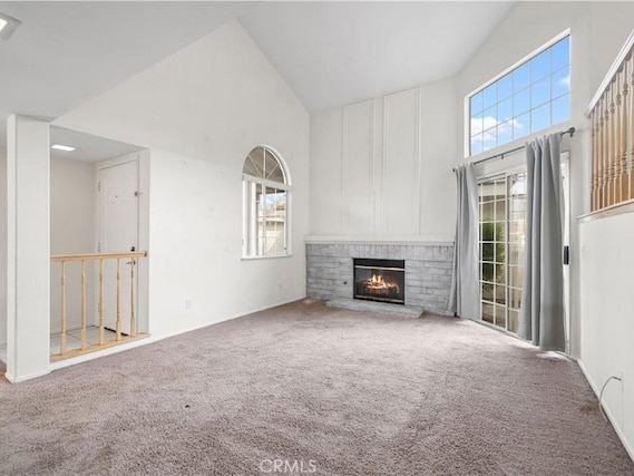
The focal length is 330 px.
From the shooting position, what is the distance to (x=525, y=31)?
3.74 metres

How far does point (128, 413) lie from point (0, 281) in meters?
2.81

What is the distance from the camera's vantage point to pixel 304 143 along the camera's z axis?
621 centimetres

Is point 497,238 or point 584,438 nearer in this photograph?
point 584,438

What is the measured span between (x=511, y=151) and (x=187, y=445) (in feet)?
13.6

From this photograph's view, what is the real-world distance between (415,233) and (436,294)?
3.25 ft

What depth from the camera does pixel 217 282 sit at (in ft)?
14.4

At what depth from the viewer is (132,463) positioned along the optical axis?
1.65 m

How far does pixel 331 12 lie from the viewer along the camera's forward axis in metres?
4.26

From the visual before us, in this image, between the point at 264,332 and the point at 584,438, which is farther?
the point at 264,332

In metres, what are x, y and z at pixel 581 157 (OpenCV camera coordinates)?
(2.44, -0.74, 3.10)

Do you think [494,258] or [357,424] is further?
[494,258]

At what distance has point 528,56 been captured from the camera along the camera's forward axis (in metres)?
3.75

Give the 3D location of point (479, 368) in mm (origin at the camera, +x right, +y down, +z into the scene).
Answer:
(1428, 1146, 2930)

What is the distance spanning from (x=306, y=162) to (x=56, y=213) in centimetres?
392

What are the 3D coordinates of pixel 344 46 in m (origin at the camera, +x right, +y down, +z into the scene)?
(0.40, -2.77, 4.79)

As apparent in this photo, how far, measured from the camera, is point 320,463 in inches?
65.6

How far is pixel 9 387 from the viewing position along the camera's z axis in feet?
8.24

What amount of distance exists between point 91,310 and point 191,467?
11.4 ft

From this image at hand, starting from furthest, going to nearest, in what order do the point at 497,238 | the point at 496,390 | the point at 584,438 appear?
the point at 497,238 > the point at 496,390 > the point at 584,438

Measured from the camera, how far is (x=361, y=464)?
1658 mm

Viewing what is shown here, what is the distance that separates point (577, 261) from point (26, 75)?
4458 millimetres

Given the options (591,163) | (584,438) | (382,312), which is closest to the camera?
(584,438)
